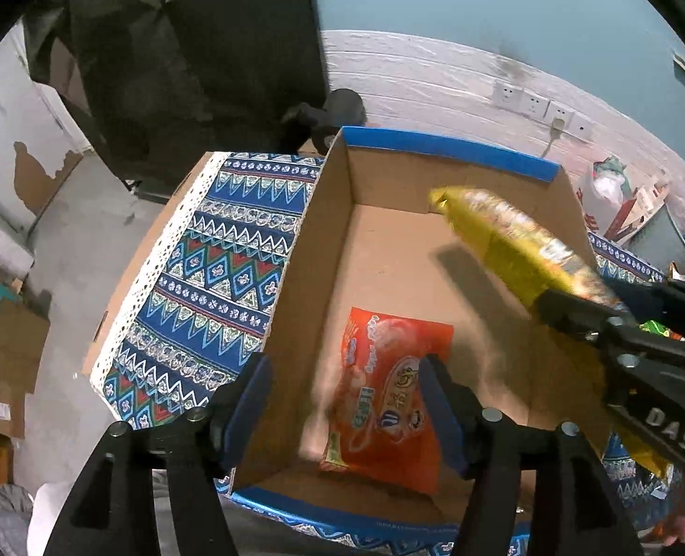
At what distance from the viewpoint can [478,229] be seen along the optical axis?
0.499 ft

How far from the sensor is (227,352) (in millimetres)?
272

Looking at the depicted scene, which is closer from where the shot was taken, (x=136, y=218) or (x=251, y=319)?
(x=251, y=319)

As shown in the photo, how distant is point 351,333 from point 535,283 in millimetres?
155

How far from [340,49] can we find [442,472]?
3.089 ft

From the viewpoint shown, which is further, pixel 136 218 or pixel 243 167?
pixel 136 218

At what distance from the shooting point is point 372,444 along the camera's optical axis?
188 mm

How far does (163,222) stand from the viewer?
34.6 centimetres

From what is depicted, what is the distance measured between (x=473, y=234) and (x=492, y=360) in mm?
145

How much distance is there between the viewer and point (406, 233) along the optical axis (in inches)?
12.25

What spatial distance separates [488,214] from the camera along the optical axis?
0.481ft

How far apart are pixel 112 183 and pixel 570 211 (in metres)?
1.67

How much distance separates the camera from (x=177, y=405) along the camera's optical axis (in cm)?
23.0

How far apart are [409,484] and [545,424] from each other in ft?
0.41

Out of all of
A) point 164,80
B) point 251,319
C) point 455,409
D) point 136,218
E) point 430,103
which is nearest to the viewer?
point 455,409

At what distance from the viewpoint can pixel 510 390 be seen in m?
0.22

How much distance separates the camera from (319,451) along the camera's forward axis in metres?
0.21

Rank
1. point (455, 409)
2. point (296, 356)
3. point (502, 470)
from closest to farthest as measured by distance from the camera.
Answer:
point (502, 470)
point (455, 409)
point (296, 356)

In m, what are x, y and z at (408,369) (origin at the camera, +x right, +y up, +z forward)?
(0.051, -0.071, 0.211)

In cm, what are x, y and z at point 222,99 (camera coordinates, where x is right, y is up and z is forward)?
(-22.4, 33.8, 43.1)

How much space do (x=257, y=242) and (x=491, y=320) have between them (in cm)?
27.3

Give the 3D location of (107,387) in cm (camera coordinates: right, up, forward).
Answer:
(-27.7, -12.7, 23.5)
